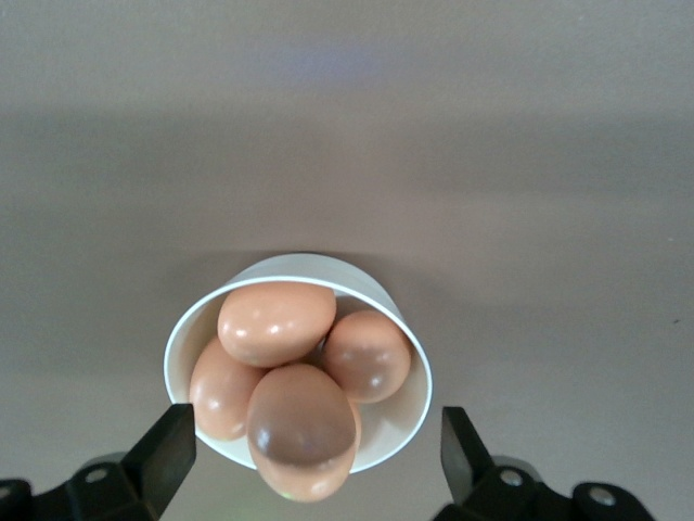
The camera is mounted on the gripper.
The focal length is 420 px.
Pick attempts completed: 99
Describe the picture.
A white round container filled with brown eggs sits on a plain greyish surface, with two black gripper fingers at the bottom of the view.

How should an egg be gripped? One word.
Gently

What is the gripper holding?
Nothing visible

Let me know the depth of the egg at [303, 431]. I need it in cm. A rough figure will do.
17

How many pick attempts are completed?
99 pick attempts

Please tell me whether the spot at pixel [620, 338] or the spot at pixel [544, 454] is farther from the camera.
spot at pixel [544, 454]

